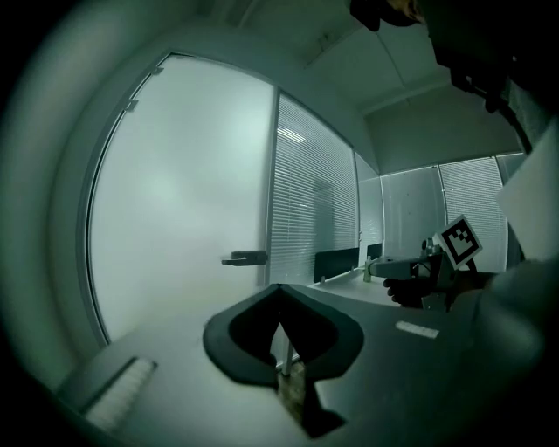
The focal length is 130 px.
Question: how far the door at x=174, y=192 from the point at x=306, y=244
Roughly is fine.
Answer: 87 centimeters

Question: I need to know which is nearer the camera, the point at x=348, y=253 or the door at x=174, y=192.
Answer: the door at x=174, y=192

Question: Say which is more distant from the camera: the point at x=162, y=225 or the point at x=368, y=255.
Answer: the point at x=368, y=255

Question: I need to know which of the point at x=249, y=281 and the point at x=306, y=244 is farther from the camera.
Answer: the point at x=306, y=244

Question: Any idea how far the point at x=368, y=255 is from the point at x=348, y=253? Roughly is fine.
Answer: 61 centimeters

